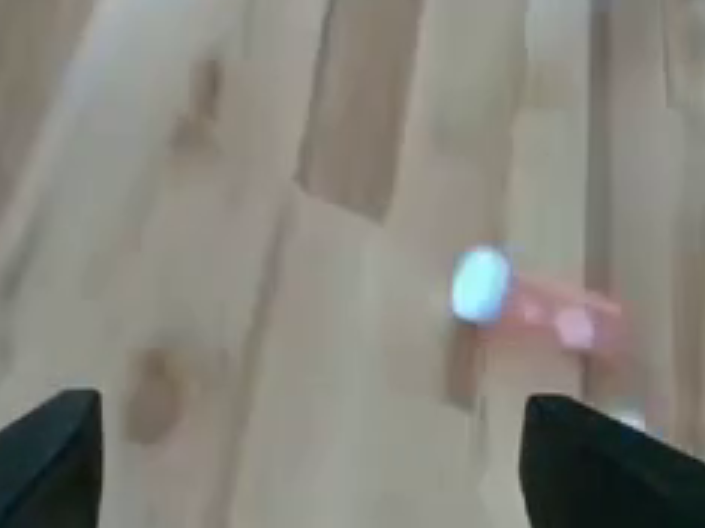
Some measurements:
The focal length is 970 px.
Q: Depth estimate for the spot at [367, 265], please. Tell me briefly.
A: The camera is separated from the spot at [367, 265] by 36.5 cm.
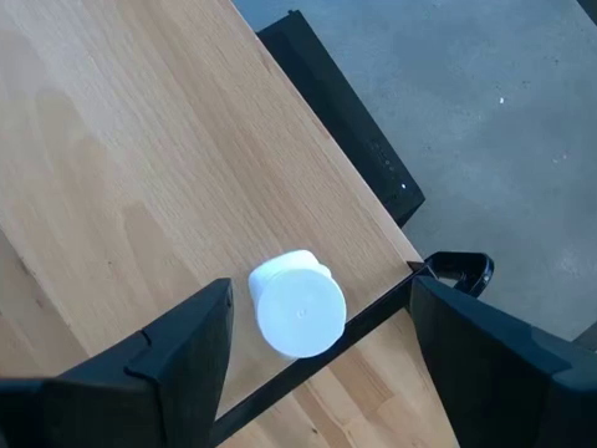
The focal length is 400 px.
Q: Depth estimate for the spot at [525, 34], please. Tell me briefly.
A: The camera is separated from the spot at [525, 34] by 138.1 cm.
